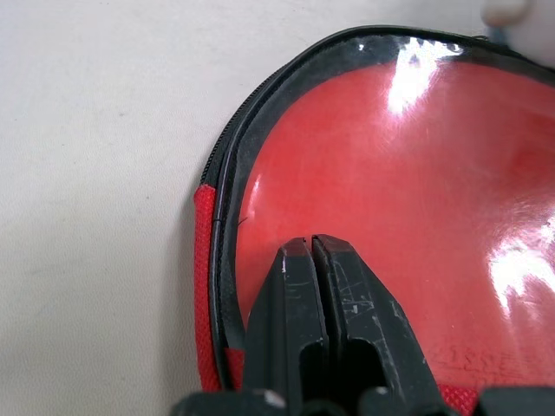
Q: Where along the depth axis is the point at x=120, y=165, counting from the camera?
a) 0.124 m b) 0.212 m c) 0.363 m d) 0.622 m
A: a)
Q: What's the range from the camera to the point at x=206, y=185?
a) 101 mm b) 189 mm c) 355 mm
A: a)
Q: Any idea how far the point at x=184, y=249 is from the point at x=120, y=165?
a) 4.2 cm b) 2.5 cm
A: a)
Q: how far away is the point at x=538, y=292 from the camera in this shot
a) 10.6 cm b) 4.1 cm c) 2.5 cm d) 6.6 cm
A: a)
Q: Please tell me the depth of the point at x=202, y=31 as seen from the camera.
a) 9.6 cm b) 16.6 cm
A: b)
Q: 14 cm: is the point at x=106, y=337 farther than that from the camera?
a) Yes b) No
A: b)
